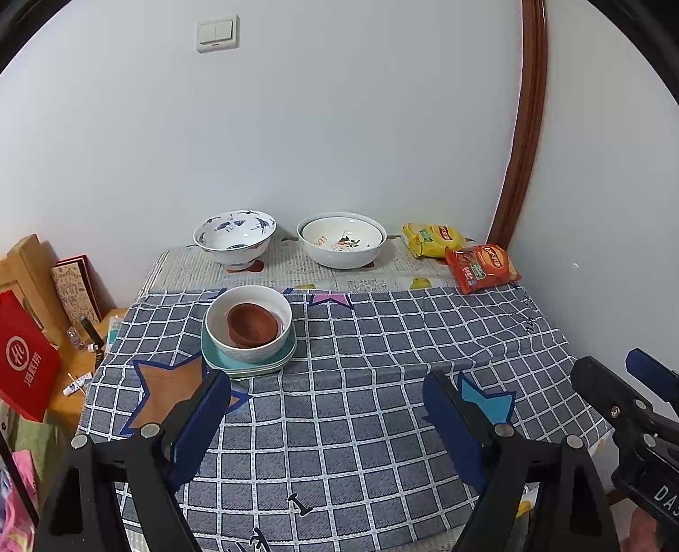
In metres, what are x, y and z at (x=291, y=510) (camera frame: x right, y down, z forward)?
(-0.049, 0.255, 0.220)

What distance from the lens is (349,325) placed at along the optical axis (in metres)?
0.468

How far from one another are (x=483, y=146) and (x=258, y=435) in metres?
0.841

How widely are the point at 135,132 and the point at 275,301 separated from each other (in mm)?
538

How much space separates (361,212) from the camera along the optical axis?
0.709 metres

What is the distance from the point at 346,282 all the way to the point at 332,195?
243mm

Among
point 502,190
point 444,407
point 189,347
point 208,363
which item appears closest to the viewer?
point 444,407

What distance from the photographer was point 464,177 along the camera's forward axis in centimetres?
70.2

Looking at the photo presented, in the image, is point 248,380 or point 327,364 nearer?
point 248,380

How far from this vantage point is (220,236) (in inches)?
23.96

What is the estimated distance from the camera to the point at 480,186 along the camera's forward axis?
0.723 metres

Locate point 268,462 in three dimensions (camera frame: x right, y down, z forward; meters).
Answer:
(-0.081, 0.217, 0.264)

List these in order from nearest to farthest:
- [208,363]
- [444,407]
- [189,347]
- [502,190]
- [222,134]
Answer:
[444,407] → [208,363] → [189,347] → [222,134] → [502,190]

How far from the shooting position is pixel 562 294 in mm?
577

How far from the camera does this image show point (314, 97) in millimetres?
522

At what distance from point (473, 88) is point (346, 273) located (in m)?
0.604

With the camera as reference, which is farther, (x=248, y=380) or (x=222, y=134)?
(x=222, y=134)

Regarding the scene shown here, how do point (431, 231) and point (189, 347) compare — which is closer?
point (189, 347)

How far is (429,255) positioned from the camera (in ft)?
2.149

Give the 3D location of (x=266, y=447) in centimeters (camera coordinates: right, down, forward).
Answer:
(-8.7, 20.5, 28.1)

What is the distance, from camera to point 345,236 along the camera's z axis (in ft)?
2.235

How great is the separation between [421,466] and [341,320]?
0.274 metres
